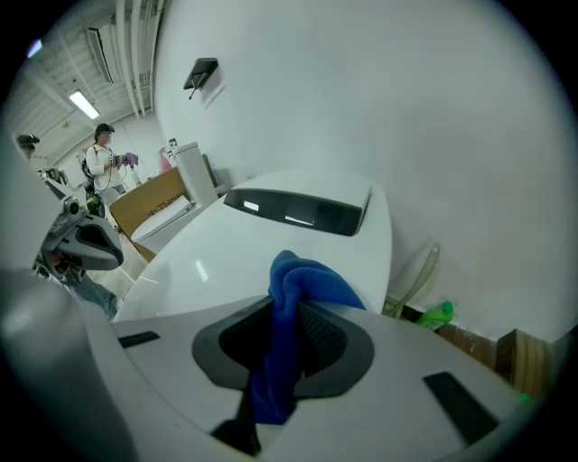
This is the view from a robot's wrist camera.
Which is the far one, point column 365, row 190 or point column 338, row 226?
Point column 365, row 190.
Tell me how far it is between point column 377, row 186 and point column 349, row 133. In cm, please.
16.0 cm.
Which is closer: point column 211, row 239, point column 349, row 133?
Point column 211, row 239.
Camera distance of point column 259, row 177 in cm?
34.8 cm.
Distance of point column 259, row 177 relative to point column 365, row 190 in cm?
26.3 cm.
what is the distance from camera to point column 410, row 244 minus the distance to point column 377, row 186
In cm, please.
7.9 cm.
